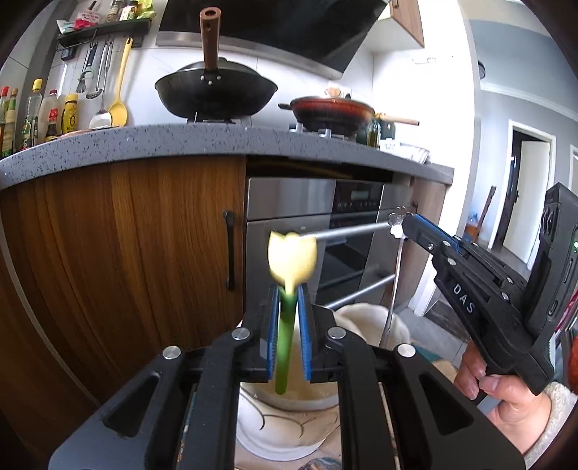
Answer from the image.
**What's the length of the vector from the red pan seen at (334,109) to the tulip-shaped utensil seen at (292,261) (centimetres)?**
Roughly 68 cm.

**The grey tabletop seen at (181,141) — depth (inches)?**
Roughly 10 in.

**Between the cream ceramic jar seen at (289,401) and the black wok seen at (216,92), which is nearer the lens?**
The cream ceramic jar.

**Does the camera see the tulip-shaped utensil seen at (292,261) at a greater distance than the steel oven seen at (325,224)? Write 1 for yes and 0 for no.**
0

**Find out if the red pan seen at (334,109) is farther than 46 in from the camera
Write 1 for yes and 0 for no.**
0

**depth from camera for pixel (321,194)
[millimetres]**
Roughly 452 mm.

